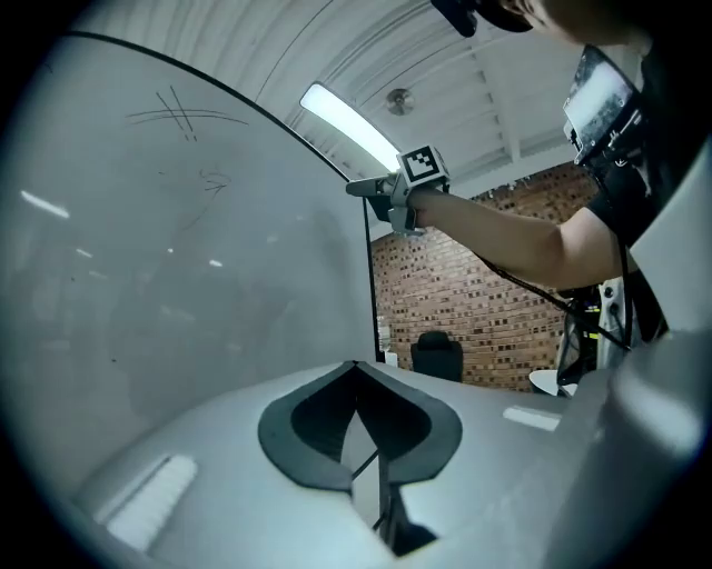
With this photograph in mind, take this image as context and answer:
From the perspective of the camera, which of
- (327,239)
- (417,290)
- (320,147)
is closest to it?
(327,239)

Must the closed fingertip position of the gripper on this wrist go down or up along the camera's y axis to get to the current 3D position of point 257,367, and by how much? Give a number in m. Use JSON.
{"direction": "down", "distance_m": 0.070}

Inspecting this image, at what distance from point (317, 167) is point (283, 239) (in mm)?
270

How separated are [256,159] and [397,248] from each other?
214.7 centimetres

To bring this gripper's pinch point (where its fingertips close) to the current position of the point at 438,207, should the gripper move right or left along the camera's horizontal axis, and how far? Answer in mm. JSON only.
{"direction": "right", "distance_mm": 124}

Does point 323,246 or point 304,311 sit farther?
point 323,246

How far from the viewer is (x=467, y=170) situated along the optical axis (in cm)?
163.2

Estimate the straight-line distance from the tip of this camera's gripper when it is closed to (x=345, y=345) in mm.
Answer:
281

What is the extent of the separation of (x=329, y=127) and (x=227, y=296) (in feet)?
5.83

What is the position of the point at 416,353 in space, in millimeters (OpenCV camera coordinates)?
(633, 772, 1663)

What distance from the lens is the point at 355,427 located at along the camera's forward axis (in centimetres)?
33.4

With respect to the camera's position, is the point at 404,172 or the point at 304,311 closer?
the point at 404,172

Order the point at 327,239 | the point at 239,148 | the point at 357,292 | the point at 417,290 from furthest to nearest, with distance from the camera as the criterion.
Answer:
the point at 417,290
the point at 357,292
the point at 327,239
the point at 239,148

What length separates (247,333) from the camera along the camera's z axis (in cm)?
20.7

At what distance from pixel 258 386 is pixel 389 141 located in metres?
1.54

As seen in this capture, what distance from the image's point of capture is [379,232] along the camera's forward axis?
8.246ft

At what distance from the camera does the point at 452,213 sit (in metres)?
0.23

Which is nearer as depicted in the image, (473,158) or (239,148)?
(239,148)

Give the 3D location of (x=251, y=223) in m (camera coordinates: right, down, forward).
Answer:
(-0.171, -0.095, 0.240)

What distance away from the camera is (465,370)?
143.3 cm

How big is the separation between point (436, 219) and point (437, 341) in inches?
62.59

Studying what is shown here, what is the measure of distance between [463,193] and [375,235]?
53.76 inches

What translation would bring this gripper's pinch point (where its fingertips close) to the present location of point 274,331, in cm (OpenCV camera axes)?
(-13.8, 2.5, 13.2)

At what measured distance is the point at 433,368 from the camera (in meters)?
1.49

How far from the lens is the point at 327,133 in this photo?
1.28 metres

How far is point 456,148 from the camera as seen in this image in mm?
1397

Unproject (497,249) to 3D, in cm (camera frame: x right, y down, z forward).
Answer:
(20.4, -4.7, 20.0)
